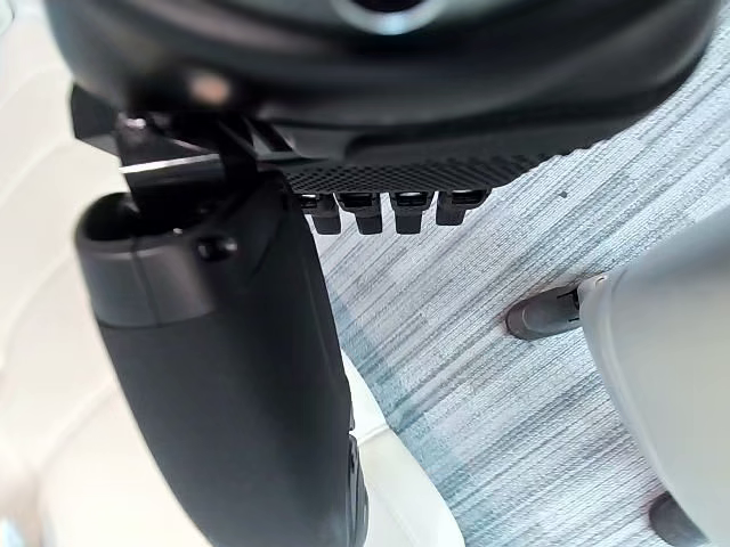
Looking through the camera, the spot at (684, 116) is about 49.5cm away.
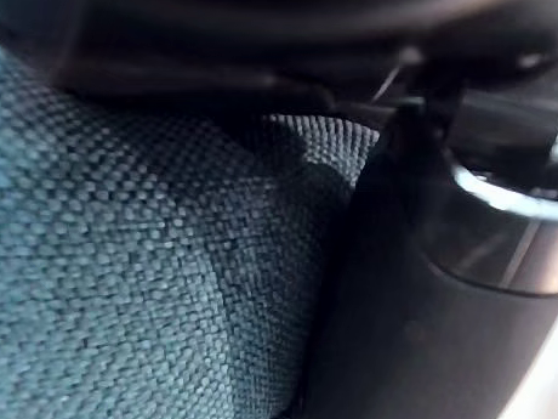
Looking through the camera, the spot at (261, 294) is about 6.4cm away.
